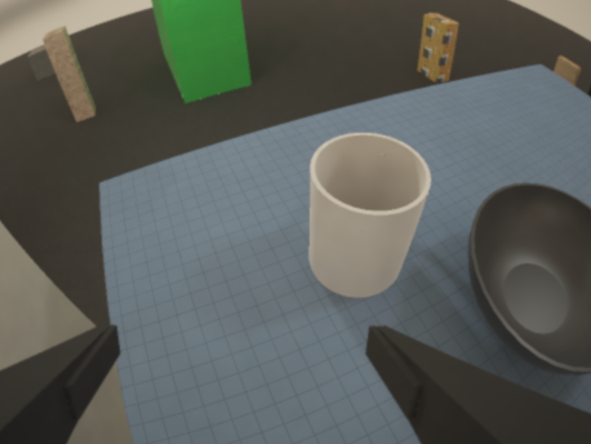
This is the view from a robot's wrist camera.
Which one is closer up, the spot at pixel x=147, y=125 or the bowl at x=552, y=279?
The bowl at x=552, y=279

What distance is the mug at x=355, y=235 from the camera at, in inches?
Around 8.9 inches

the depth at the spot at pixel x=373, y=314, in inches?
Around 10.8 inches

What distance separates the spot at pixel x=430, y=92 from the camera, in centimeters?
Around 49.8 centimeters

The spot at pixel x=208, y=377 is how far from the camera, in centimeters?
Around 24.1 centimeters

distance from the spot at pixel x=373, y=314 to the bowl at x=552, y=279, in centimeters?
Around 18.5 centimeters

